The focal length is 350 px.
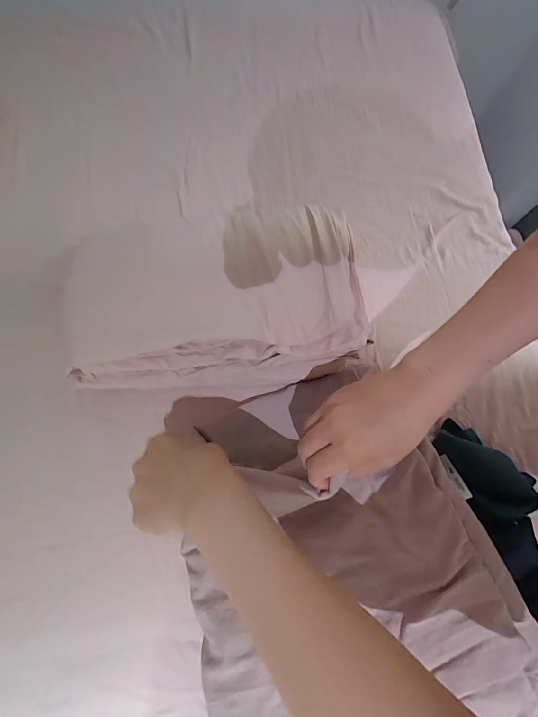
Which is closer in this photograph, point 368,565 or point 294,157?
point 368,565

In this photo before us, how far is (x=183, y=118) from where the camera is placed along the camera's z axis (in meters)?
0.598

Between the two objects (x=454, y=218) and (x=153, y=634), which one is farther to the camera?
(x=454, y=218)

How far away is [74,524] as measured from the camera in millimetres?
406

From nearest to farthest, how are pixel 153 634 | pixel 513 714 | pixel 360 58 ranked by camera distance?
pixel 513 714 < pixel 153 634 < pixel 360 58

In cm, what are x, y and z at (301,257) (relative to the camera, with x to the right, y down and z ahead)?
(4.0, -12.3, 42.9)

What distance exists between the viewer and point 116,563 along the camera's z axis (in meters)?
0.400

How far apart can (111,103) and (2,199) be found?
0.786 feet

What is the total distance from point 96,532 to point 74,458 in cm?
9.2

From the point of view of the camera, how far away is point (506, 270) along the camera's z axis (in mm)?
300

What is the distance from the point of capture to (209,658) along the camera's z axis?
0.344 m

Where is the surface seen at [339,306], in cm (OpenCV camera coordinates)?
(8.3, -6.1, 41.4)

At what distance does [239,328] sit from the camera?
414 mm

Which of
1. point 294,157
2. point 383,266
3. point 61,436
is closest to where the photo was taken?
point 61,436

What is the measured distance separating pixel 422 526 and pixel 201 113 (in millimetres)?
685

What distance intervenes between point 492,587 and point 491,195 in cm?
55.5

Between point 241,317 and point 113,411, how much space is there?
0.204 metres

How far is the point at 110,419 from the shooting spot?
0.447m

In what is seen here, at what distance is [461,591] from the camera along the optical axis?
1.039ft

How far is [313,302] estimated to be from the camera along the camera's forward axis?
41.6cm

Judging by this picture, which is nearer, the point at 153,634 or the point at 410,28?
the point at 153,634

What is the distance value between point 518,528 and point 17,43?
0.996 m

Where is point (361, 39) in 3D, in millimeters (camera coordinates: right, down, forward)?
(170, -587, 649)
